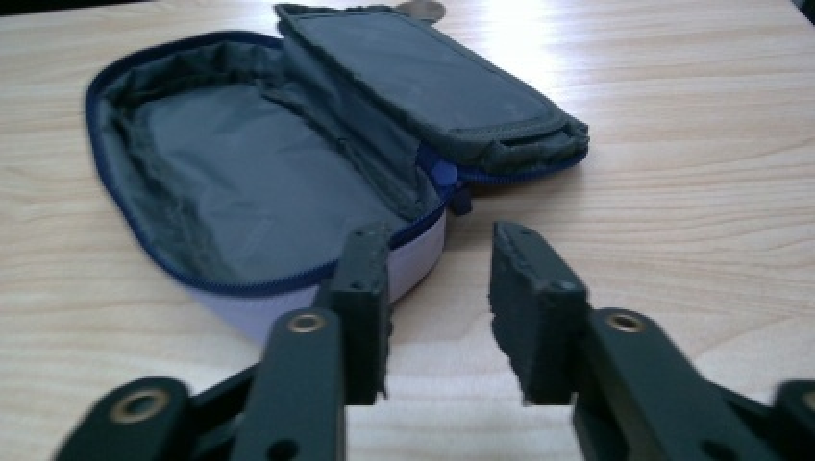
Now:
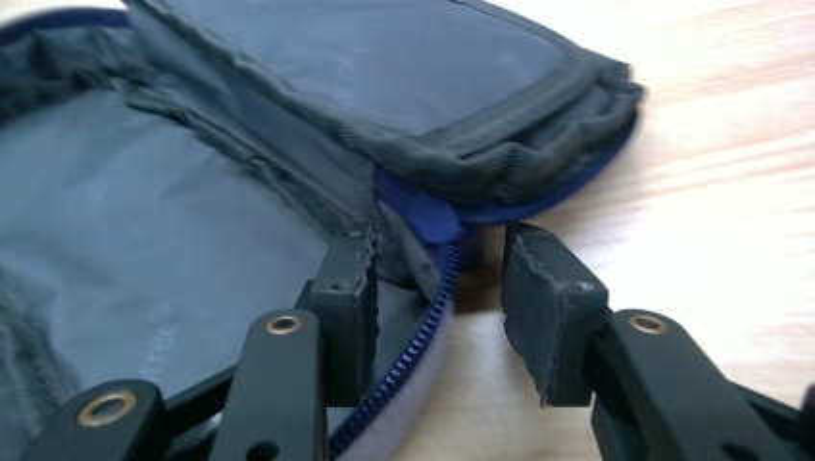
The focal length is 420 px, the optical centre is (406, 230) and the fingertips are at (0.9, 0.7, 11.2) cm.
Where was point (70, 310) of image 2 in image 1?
[211, 198]
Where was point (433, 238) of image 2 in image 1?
[443, 183]
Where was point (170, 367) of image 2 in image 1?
[265, 239]
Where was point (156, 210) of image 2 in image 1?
[271, 158]
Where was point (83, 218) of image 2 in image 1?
[223, 153]
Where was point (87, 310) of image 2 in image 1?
[221, 200]
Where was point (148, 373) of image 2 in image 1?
[253, 240]
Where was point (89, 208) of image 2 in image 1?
[227, 149]
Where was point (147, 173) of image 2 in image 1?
[268, 136]
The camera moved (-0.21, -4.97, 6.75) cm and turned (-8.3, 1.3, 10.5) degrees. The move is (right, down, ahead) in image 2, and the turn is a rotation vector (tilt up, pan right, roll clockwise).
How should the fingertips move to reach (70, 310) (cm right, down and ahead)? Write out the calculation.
Match in image 1: (211, 198)
Lens distortion: small
With the camera's turn undone = (211, 198) rotated by (8.3, -1.3, -10.5) degrees = (188, 174)
Shift in y = 174 − 310 = -136 px
Pixels from centre = 174 − 230 = -56 px
Depth = (focal length × move down − pixels from centre × move ahead) ÷ shift = (420 × (-4.97) − (-56) × 6.75) ÷ (-136) = (-2087.4 − (-378)) ÷ (-136) = -1709.4 ÷ (-136) = 12.6 cm
Right of the camera = (x − centre x) × depth ÷ focal length = (70 − 406) × 12.6 ÷ 420 = -10.1 cm
Down from the camera = (y − centre y) × depth ÷ focal length = (310 − 230) × 12.6 ÷ 420 = 2.4 cm
From the fingertips = (right, down, depth) − fingertips = (-10.1, 2.4, 12.6) − (0.9, 0.7, 11.2) = (-11.0, 1.7, 1.4) cm
Between the fingers? no
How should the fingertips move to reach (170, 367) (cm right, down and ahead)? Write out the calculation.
Match in image 1: (265, 239)
Lens distortion: small
With the camera's turn undone = (265, 239) rotated by (8.3, -1.3, -10.5) degrees = (252, 205)
Shift in y = 205 − 367 = -162 px
Pixels from centre = 205 − 230 = -25 px
Depth = (focal length × move down − pixels from centre × move ahead) ÷ shift = (420 × (-4.97) − (-25) × 6.75) ÷ (-162) = (-2087.4 − (-168.75)) ÷ (-162) = -1918.65 ÷ (-162) = 11.8 cm
Right of the camera ≈ -6.7 cm
Down from the camera ≈ 4.0 cm
From the fingertips = (right, down, depth) − fingertips = (-6.7, 4.0, 11.8) − (0.9, 0.7, 11.2) = (-7.6, 3.3, 0.6) cm
Between the fingers? no
